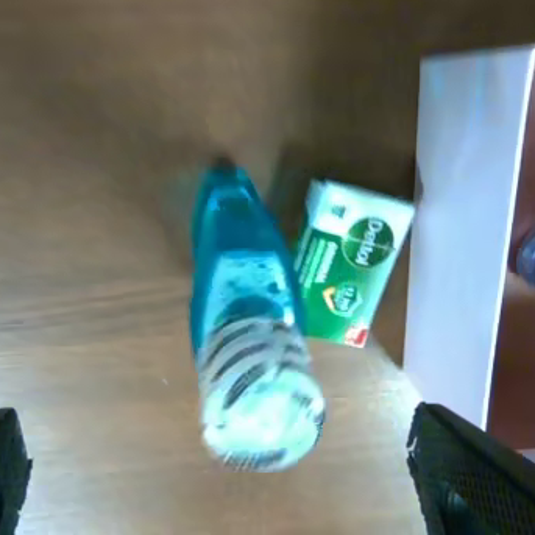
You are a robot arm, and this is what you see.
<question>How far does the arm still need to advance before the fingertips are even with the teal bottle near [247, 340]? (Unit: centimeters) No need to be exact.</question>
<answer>approximately 4 cm</answer>
